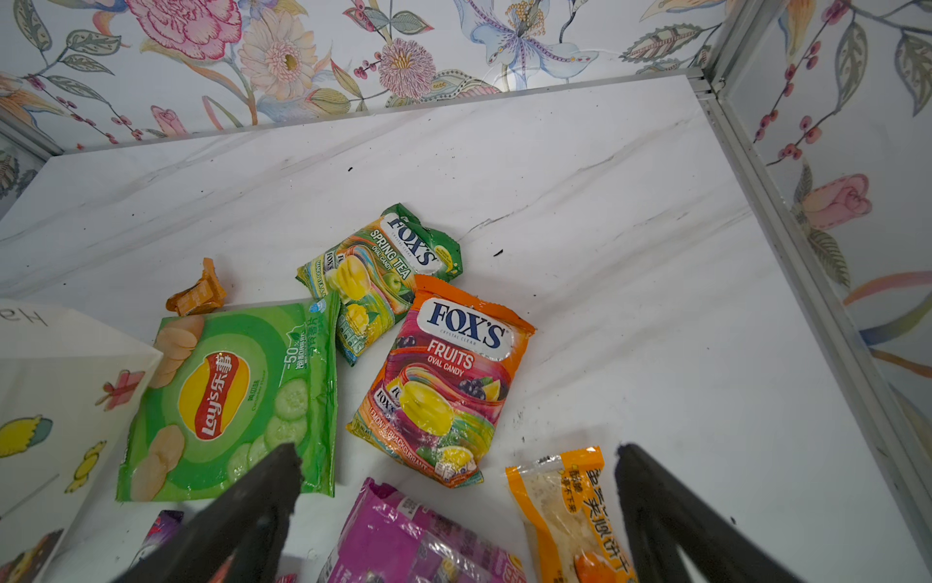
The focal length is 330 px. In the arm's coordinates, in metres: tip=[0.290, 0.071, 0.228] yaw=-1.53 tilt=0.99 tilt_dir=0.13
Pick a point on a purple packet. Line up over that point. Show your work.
Purple packet: at (399, 543)
Spot straight below the gripper: (491, 476)
Offset right in the picture ≈ -0.059 m
Offset up in the picture ≈ -0.036 m
Picture right, in the arm's axes = (cos(yaw), sin(yaw)) = (cos(-1.53), sin(-1.53)) = (0.041, -0.999)
Picture up, in the arm's axes = (-sin(yaw), cos(yaw)) = (0.999, 0.041)
Move = offset right · picture right + offset up · picture up = -0.059 · (0.041, -0.999) + (-0.036) · (0.999, 0.041) = (-0.038, 0.057) m
New position = tip + move = (0.290, 0.071) + (-0.038, 0.057) = (0.252, 0.128) m
Length of the move = √((-0.038)² + 0.057²) = 0.069 m
Lined up to begin with (within 0.02 m)? 0.069 ≥ 0.02, so no
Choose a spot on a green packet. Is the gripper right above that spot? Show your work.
Green packet: at (241, 393)
Spot straight below the gripper: (491, 476)
Offset right in the picture ≈ -0.242 m
Offset up in the picture ≈ 0.065 m
Picture right, in the arm's axes = (cos(yaw), sin(yaw)) = (cos(-1.53), sin(-1.53)) = (0.041, -0.999)
Picture up, in the arm's axes = (-sin(yaw), cos(yaw)) = (0.999, 0.041)
Move = offset right · picture right + offset up · picture up = -0.242 · (0.041, -0.999) + 0.065 · (0.999, 0.041) = (0.055, 0.244) m
New position = tip + move = (0.290, 0.071) + (0.055, 0.244) = (0.345, 0.315) m
Length of the move = √(0.055² + 0.244²) = 0.250 m
Lined up (within 0.02 m)? 0.250 ≥ 0.02, so no
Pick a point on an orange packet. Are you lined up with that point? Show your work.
Orange packet: at (555, 487)
Spot straight below the gripper: (491, 476)
Offset right in the picture ≈ 0.049 m
Offset up in the picture ≈ -0.006 m
Picture right, in the arm's axes = (cos(yaw), sin(yaw)) = (cos(-1.53), sin(-1.53)) = (0.041, -0.999)
Picture up, in the arm's axes = (-sin(yaw), cos(yaw)) = (0.999, 0.041)
Move = offset right · picture right + offset up · picture up = 0.049 · (0.041, -0.999) + (-0.006) · (0.999, 0.041) = (-0.004, -0.049) m
New position = tip + move = (0.290, 0.071) + (-0.004, -0.049) = (0.286, 0.022) m
Length of the move = √((-0.004)² + (-0.049)²) = 0.049 m
Lined up (within 0.02 m)? 0.049 ≥ 0.02, so no
